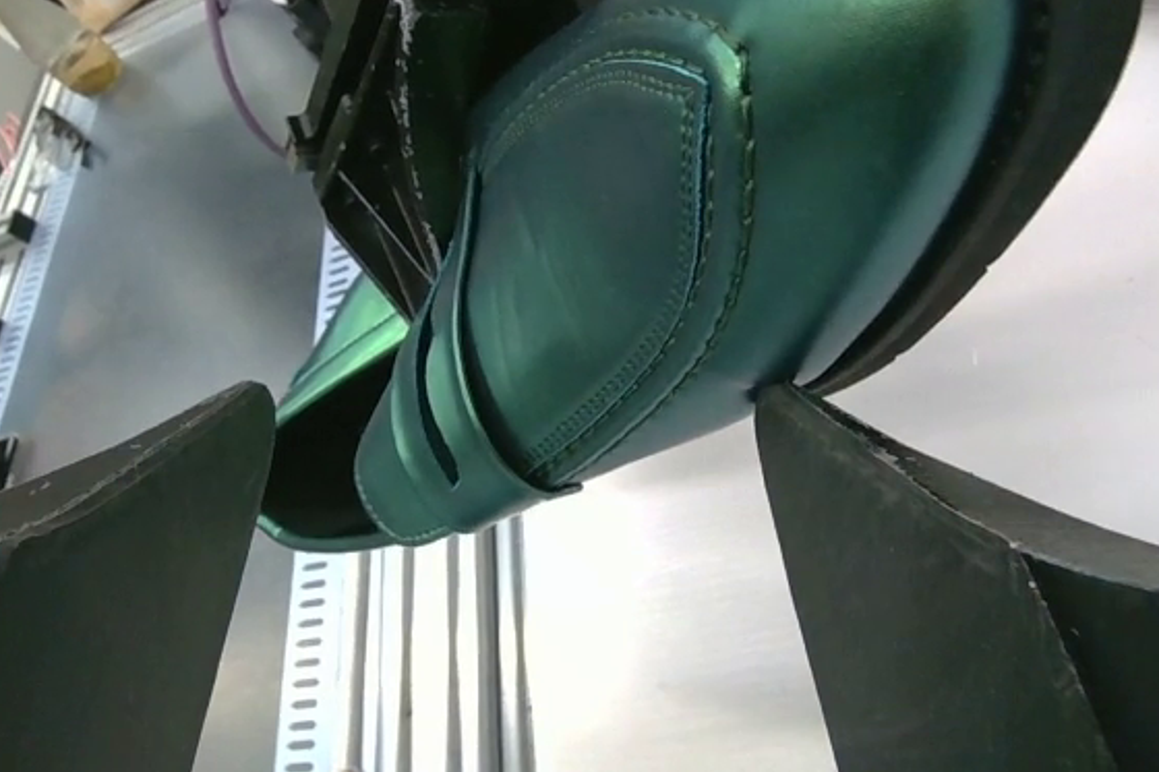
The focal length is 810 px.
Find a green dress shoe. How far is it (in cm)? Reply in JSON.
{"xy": [746, 176], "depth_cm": 11.7}
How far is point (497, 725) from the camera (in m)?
0.414
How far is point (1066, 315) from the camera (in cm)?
38.5
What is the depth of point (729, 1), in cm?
11.4
